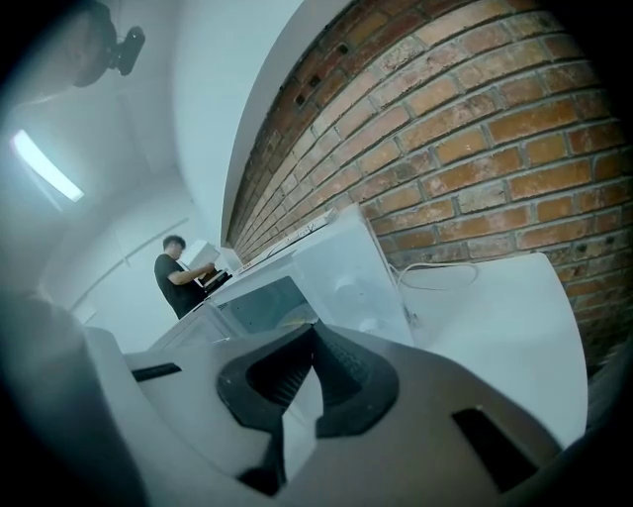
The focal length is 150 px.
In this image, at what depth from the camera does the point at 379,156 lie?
32.0 centimetres

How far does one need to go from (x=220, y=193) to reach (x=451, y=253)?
116.0 cm

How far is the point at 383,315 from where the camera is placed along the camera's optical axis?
0.582 feet

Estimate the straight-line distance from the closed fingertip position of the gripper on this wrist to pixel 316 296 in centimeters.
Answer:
12.7

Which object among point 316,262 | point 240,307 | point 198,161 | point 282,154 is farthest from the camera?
point 198,161

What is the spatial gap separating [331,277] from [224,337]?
37.1cm

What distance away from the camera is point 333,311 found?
0.211 m

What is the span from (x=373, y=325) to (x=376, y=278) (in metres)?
0.075

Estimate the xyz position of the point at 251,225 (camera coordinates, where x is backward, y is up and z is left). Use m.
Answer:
(-1.114, 0.204, 0.518)

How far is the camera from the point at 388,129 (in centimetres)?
26.9

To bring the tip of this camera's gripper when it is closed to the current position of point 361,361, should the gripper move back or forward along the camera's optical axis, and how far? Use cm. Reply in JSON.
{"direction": "back", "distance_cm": 4.7}

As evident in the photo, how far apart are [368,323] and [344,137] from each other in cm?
43.4

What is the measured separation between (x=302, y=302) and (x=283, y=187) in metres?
0.490

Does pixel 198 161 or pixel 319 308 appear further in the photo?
pixel 198 161

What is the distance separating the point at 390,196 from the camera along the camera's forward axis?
0.357m

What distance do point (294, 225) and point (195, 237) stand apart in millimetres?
2228

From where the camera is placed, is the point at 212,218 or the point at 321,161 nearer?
the point at 321,161

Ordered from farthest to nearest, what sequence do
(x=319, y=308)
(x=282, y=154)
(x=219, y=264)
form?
(x=219, y=264), (x=282, y=154), (x=319, y=308)

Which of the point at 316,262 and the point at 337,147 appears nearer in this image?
the point at 316,262

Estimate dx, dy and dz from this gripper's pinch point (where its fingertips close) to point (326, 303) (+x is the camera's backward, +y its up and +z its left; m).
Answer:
(-0.103, -0.023, -0.021)

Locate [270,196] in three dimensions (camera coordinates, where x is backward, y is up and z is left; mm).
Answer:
(-729, 282, 243)

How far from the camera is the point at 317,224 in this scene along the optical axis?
24.3cm

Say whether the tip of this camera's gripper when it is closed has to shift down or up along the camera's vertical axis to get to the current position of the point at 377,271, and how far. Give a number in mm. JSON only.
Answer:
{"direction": "up", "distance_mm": 30}

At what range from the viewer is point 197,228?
202.2 cm

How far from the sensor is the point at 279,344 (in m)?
0.075

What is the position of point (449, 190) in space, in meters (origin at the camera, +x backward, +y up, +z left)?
(-0.254, 0.134, -0.292)

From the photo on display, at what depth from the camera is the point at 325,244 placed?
0.168m
